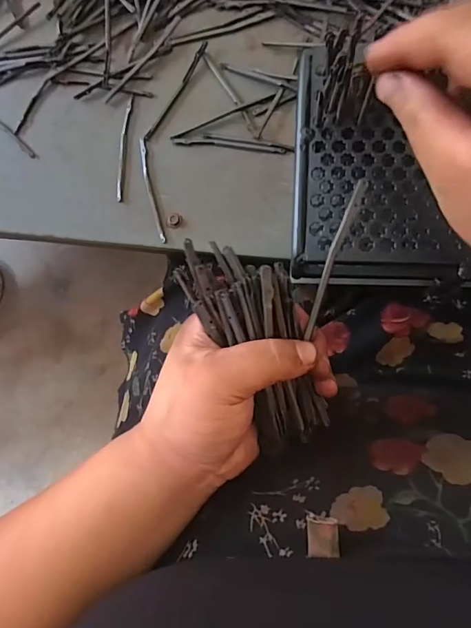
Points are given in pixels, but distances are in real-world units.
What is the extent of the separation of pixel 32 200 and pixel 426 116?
331mm

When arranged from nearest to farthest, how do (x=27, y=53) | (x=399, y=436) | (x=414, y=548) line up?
(x=414, y=548) < (x=399, y=436) < (x=27, y=53)

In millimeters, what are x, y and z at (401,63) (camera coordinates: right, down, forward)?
(69, -105, 180)

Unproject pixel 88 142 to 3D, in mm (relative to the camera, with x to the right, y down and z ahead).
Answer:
(-132, -153, 387)

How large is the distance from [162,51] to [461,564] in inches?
16.99

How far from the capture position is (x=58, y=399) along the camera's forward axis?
2.928 ft

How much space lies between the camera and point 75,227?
0.38 meters

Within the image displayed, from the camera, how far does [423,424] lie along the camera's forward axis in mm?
276

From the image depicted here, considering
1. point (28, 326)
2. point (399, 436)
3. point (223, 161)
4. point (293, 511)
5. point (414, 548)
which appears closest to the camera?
point (414, 548)

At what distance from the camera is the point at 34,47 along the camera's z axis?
40.3 centimetres

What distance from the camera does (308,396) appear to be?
250 mm

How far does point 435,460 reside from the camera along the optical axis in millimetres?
249

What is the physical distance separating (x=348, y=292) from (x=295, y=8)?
0.804ft

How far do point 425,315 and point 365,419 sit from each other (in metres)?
0.12

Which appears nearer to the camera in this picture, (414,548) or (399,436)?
(414,548)

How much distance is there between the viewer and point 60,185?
0.39 meters

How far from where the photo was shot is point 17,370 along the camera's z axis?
0.89 meters

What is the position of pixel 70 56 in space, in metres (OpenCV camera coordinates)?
(-0.151, -0.235, 0.395)

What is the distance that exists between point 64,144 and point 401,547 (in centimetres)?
40.1

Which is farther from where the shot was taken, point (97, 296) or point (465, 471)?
point (97, 296)

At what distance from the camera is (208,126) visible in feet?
1.23

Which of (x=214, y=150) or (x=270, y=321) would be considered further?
(x=214, y=150)

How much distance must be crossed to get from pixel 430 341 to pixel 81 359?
0.74 m
